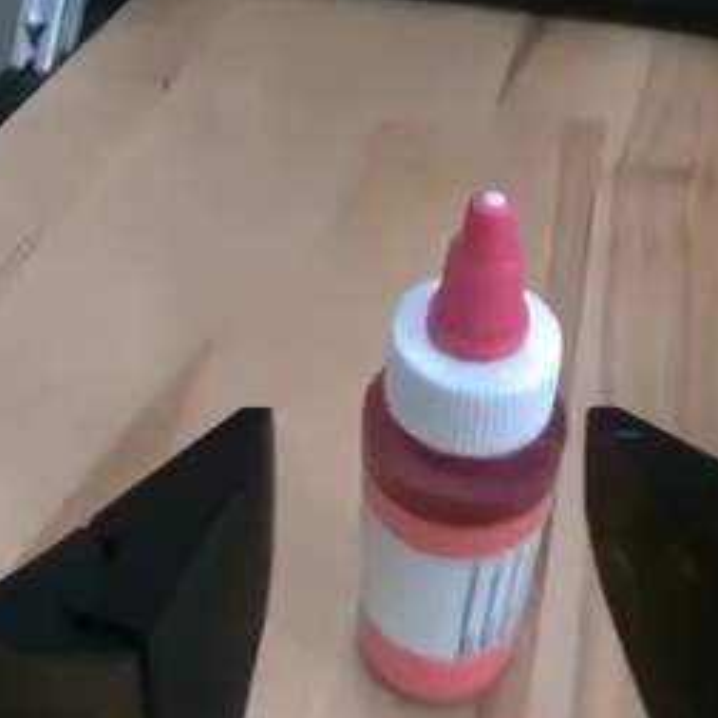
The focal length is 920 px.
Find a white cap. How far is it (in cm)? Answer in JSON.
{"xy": [471, 406], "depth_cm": 13.6}
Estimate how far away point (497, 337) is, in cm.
13.6
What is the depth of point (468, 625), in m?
0.172
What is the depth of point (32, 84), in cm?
38.5
